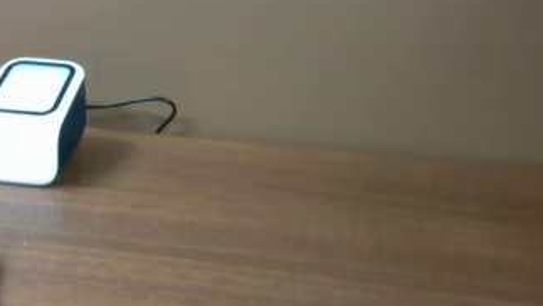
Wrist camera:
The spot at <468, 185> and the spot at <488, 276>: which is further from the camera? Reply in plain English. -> Looks like the spot at <468, 185>.
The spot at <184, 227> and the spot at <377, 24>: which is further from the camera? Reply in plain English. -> Looks like the spot at <377, 24>.
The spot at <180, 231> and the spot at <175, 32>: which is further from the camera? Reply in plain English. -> Looks like the spot at <175, 32>.
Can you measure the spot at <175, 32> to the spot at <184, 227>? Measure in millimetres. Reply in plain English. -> Around 242 mm.
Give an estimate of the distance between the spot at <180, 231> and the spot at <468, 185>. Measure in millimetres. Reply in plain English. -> Close to 306 mm.
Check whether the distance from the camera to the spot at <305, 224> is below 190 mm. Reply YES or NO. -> NO
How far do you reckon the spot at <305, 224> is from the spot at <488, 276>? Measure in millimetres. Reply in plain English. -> Around 150 mm.
